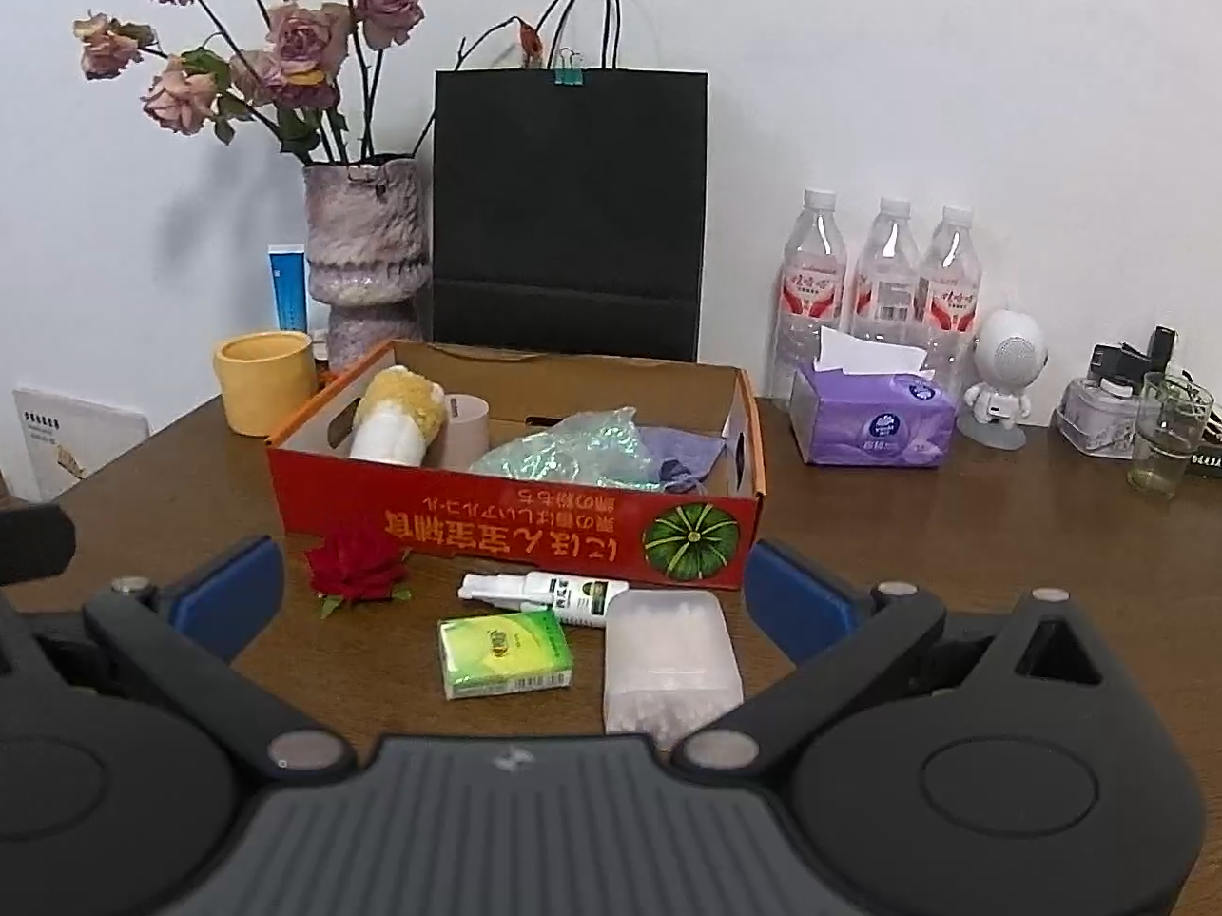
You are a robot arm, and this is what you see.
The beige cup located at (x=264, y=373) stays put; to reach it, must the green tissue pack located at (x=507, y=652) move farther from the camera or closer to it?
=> farther
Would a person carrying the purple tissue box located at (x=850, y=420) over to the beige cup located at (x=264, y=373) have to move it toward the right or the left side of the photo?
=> left
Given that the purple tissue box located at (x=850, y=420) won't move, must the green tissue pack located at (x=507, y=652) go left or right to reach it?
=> right
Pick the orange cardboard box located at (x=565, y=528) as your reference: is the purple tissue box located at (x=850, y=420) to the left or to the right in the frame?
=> right
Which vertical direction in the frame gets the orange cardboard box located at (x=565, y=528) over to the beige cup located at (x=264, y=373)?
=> up
